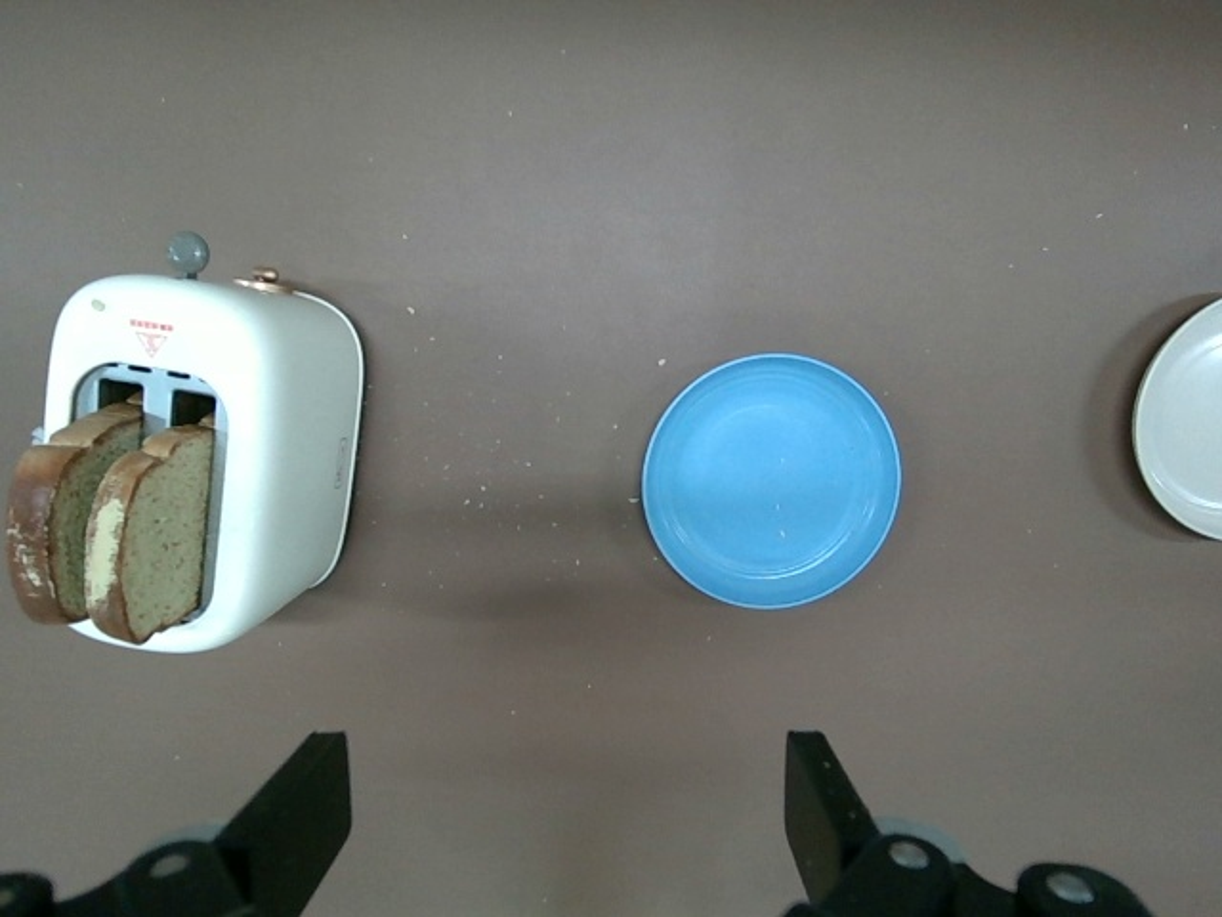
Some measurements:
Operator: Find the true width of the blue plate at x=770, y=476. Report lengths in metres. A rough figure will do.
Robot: 0.20
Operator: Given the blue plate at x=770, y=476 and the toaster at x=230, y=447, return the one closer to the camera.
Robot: toaster
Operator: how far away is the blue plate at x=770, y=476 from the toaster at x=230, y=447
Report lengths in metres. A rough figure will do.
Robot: 0.38
